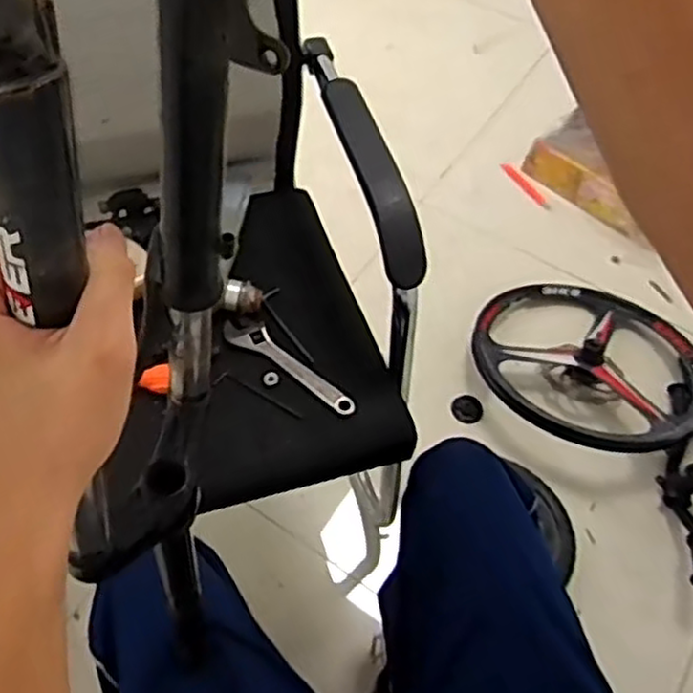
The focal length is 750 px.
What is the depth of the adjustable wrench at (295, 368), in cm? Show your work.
Edges: (227, 321), (355, 405)
Physical span parallel to the image plane: about 18.3 cm
Apparent span = sqrt((355 - 227)^2 + (405 - 321)^2) = 153 px
Depth = focal length * physical span / apparent span = 750 * 18.3 / 153 = 89.7 cm
